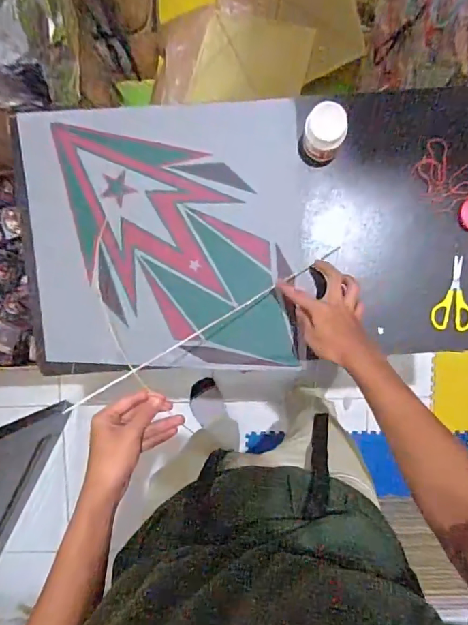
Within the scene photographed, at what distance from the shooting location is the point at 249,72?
1.539 m

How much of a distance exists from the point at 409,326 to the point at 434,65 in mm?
471

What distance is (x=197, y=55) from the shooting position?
4.775 feet

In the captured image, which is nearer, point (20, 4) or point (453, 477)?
point (453, 477)

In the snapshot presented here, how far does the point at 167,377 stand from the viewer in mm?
1438

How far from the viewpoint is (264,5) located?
4.692ft

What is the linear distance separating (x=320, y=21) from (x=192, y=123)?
91.8cm

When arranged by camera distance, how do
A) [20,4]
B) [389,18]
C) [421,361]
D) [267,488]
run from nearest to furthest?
[267,488] → [20,4] → [389,18] → [421,361]

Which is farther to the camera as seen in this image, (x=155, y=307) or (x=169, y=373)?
(x=169, y=373)

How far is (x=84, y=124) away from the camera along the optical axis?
729 millimetres

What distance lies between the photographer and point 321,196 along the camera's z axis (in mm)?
715

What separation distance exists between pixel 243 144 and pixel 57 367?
0.463 meters

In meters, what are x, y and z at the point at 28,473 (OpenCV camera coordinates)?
(-0.655, 0.524, 1.470)

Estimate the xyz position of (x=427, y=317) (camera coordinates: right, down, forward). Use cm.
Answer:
(30.6, 1.0, 68.4)

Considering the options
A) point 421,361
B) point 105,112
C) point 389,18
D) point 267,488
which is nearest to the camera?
point 267,488

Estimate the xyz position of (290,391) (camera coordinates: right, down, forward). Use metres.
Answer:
(0.186, 0.259, 1.421)

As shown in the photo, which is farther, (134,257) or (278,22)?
(278,22)

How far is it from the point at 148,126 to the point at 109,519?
0.557m

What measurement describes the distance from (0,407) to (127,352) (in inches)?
46.19

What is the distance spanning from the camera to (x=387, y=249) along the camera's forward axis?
2.279 ft

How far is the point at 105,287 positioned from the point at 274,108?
38.0 cm

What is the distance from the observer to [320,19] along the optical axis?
1.377 meters

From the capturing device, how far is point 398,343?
2.268 feet
